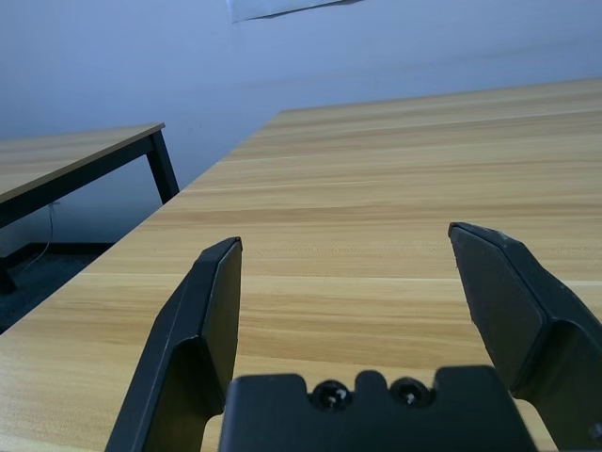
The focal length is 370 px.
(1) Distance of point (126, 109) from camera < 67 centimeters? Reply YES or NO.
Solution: NO
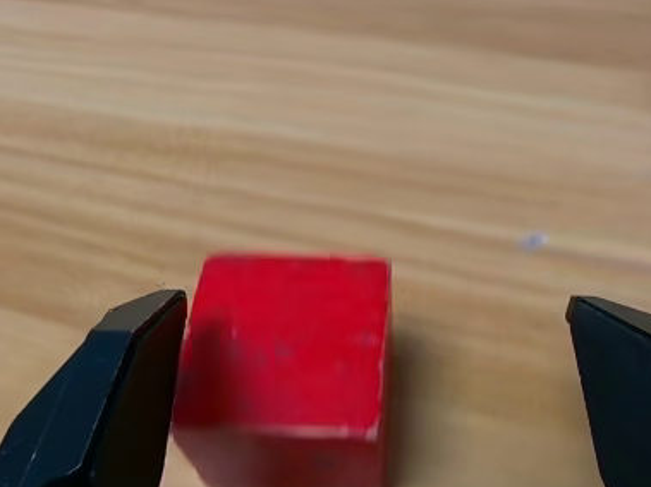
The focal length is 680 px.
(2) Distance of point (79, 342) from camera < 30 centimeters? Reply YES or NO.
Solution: YES
